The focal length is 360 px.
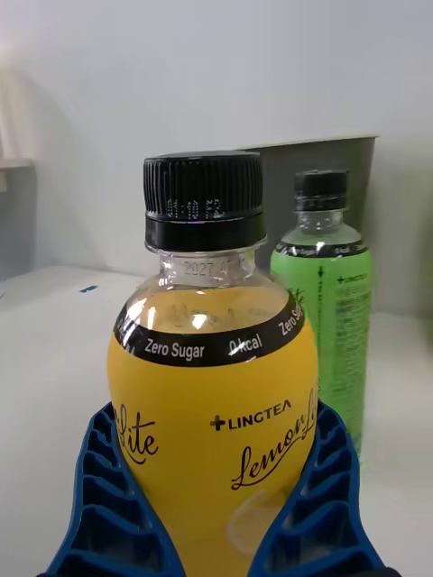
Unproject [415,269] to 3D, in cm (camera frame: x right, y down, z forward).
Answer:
(25.7, -2.6, 45.2)

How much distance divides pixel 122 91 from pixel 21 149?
33.8 centimetres

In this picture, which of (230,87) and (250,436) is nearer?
(250,436)

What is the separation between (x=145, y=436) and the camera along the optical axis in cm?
9.8

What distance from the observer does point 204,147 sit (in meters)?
0.56

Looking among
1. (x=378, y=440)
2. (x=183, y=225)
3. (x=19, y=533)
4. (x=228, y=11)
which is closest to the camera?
(x=183, y=225)

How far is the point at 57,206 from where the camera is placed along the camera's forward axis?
31.94 inches

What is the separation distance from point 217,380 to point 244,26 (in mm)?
532

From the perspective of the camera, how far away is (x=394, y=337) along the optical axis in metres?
0.42

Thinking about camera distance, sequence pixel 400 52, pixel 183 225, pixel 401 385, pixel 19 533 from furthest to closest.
pixel 400 52 → pixel 401 385 → pixel 19 533 → pixel 183 225

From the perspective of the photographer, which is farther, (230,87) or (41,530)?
(230,87)

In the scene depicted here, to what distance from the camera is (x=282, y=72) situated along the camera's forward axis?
1.500 feet

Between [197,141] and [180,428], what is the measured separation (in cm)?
54.9

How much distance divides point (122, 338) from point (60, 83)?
0.77 metres

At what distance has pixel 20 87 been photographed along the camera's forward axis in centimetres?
73.9

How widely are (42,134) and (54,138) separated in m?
0.04

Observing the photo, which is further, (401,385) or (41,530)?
(401,385)

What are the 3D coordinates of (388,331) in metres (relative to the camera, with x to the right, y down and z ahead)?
(0.215, 0.052, 0.437)

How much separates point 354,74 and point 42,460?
0.52m

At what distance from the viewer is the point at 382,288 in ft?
1.59

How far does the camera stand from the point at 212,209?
92 millimetres

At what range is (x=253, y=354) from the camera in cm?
9.3

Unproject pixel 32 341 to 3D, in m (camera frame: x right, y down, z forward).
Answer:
(-0.261, 0.074, 0.501)
